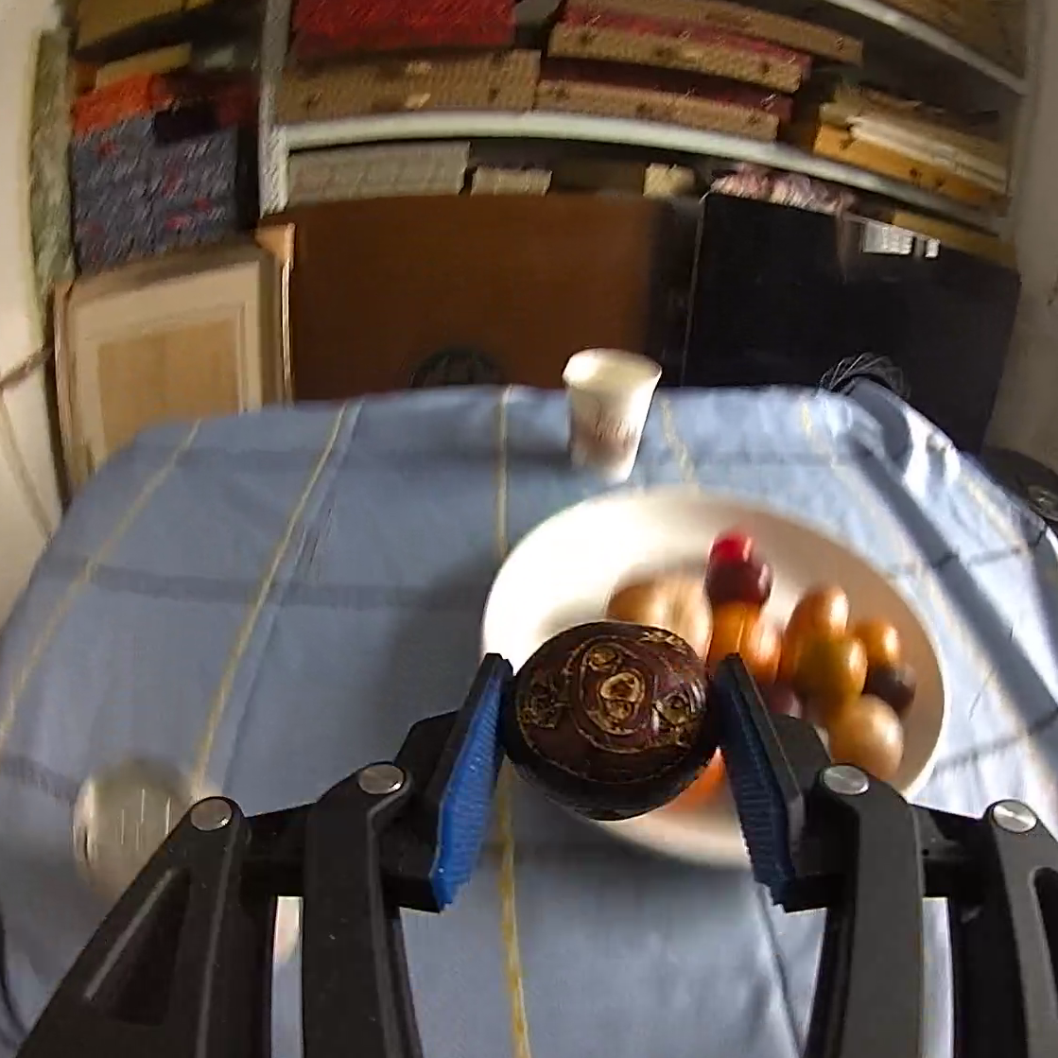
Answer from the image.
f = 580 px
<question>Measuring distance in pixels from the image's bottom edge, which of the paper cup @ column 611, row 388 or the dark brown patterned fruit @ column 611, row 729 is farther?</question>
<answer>the paper cup</answer>
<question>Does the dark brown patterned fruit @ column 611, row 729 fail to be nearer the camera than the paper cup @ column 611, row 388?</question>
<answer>no</answer>
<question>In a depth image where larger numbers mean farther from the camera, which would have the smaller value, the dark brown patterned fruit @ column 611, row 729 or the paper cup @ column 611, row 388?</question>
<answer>the dark brown patterned fruit</answer>
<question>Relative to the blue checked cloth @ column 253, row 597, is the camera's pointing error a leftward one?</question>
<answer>no</answer>
